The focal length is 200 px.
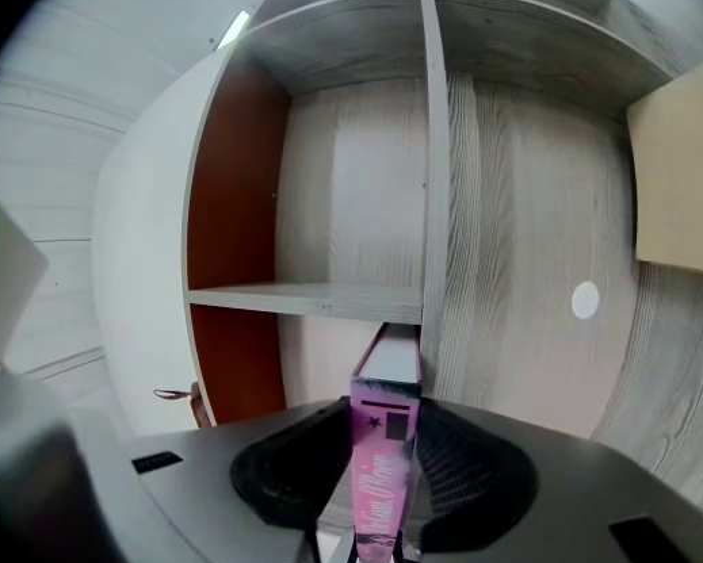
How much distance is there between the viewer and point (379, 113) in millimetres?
226

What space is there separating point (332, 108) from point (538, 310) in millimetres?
379

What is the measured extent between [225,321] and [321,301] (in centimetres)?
15.2

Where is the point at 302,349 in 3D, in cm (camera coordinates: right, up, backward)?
(-7.2, -9.7, -28.5)

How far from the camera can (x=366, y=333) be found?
10.00 inches

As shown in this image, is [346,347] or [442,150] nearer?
[442,150]

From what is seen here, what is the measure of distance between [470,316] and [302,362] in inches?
9.36

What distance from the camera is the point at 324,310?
0.12m

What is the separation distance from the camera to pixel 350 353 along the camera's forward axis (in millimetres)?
263

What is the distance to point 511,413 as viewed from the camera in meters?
0.20

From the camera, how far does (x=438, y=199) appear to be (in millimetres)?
95

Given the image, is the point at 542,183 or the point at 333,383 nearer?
the point at 542,183

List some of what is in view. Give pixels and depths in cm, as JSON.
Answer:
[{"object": "book", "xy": [388, 425], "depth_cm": 8.6}]

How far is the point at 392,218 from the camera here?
0.762 ft

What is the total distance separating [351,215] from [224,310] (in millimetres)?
180

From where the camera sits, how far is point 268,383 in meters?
0.27

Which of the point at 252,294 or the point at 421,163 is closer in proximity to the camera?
the point at 252,294

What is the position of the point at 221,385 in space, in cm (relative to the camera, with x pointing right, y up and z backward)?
(-14.7, -11.0, -19.6)
